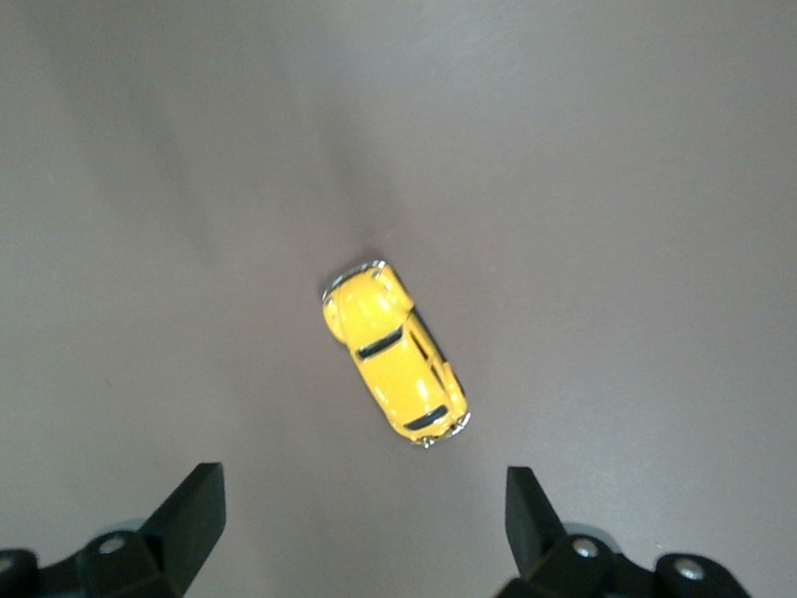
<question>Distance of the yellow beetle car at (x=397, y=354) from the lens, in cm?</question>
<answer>24.8 cm</answer>
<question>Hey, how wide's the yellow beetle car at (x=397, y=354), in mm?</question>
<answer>44 mm</answer>
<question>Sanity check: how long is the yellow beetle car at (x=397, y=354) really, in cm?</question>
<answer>10.5 cm</answer>
